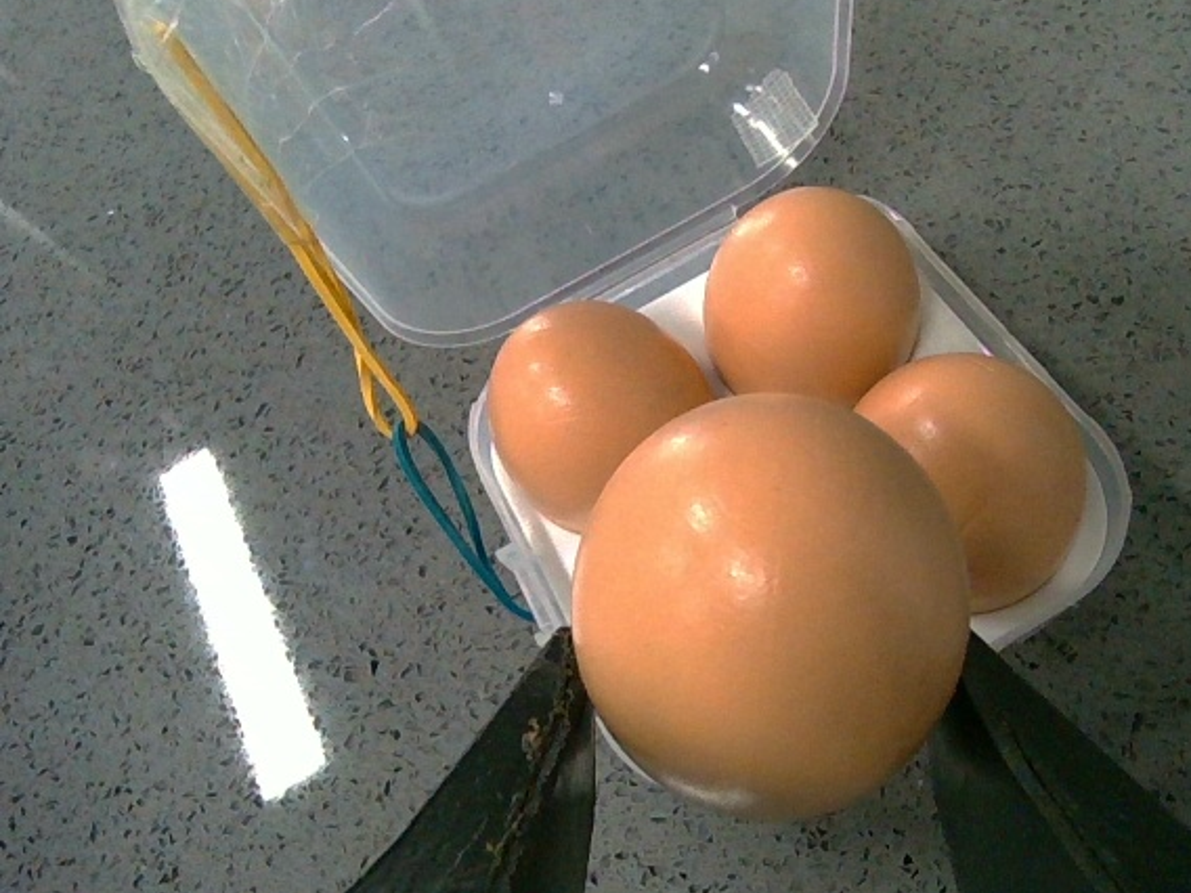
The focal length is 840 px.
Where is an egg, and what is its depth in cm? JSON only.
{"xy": [770, 596], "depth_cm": 7.4}
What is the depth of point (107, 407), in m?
0.239
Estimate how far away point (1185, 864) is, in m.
0.063
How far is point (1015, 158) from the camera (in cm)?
21.9
